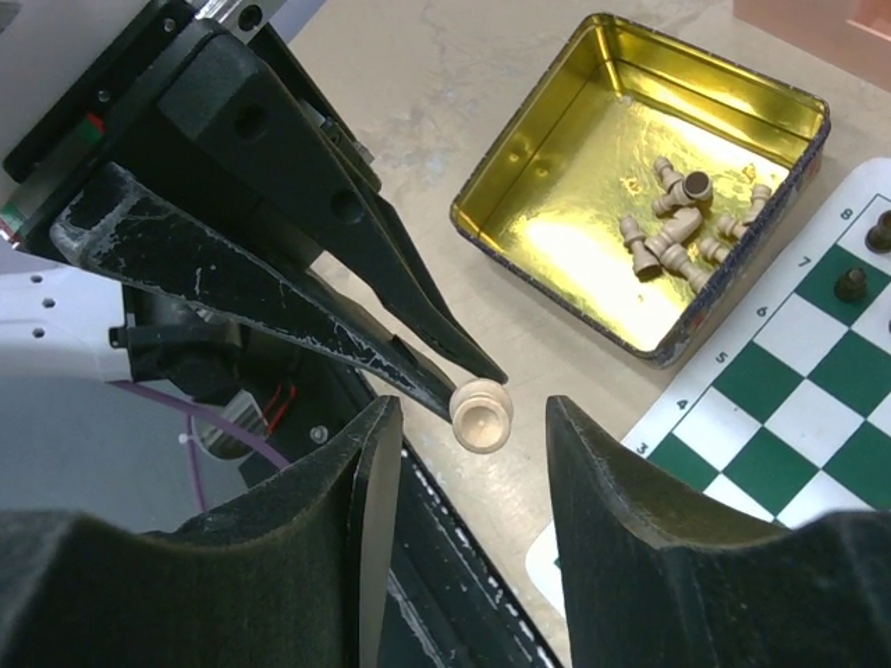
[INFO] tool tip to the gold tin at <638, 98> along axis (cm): 32
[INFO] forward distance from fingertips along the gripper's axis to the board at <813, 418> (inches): 4
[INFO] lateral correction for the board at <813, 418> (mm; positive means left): -191
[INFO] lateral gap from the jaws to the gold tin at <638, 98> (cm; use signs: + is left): -11
